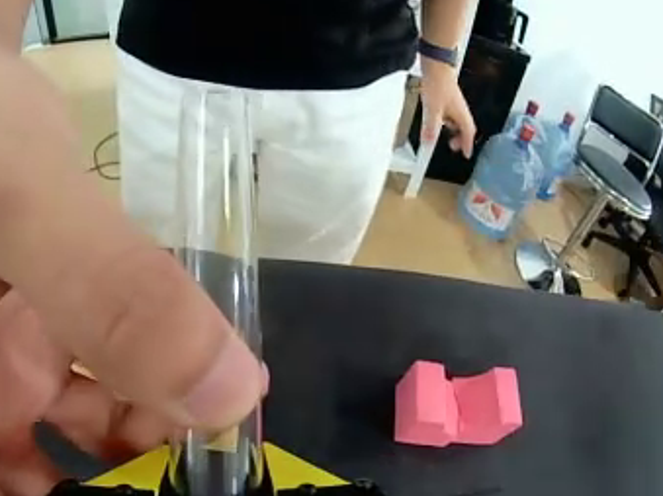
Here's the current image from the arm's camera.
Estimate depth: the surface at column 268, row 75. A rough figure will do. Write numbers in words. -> Forty centimetres
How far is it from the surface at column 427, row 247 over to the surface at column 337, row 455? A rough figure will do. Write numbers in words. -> One hundred thirty-six centimetres
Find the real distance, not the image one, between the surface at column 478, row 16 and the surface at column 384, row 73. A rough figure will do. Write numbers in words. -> One hundred thirty-six centimetres
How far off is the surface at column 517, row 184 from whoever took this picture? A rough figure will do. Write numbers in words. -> One hundred forty-five centimetres
